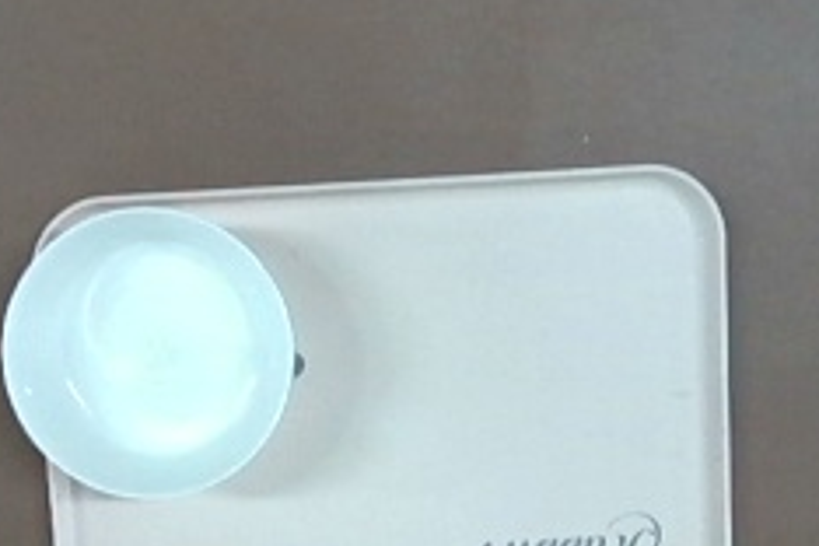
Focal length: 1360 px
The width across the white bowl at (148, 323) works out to 4.6 in.
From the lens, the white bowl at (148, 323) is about 23.2 in away.
